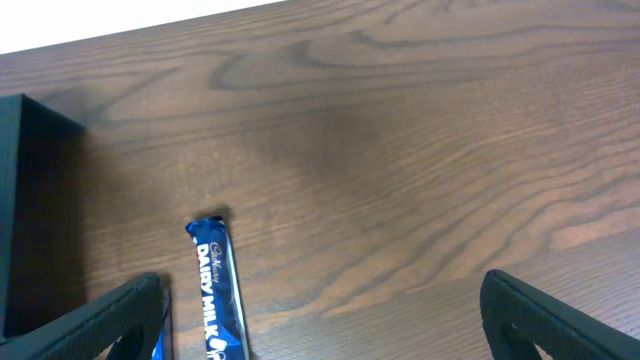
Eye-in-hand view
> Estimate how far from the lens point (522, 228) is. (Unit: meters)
~0.312 m
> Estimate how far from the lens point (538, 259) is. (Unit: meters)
~0.304 m
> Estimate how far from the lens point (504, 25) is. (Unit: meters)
~0.386 m
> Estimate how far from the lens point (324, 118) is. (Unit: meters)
~0.343 m
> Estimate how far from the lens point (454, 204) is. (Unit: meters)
~0.318 m
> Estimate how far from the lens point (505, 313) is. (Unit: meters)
~0.082 m
